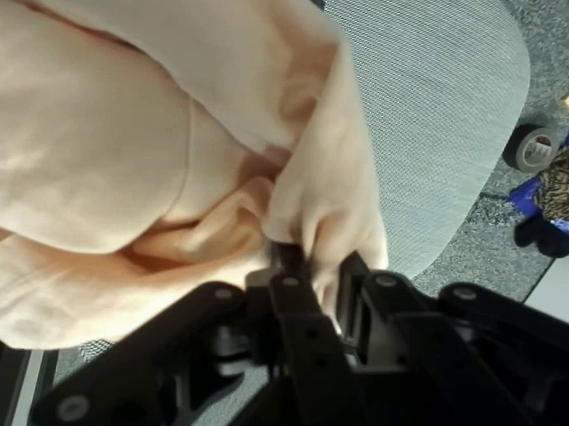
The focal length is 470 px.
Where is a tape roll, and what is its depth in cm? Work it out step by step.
Pixel: (533, 148)
Edges: (523, 172), (539, 126)
Size in pixels = √((539 - 523)² + (172 - 126)²) = 49 px
Real size ≈ 13.6 cm
Depth = focal length × real size / size in pixels = 470 × 13.6 / 49 = 130.4 cm
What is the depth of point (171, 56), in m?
0.156
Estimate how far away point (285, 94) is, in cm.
16.1
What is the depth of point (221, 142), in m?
0.166
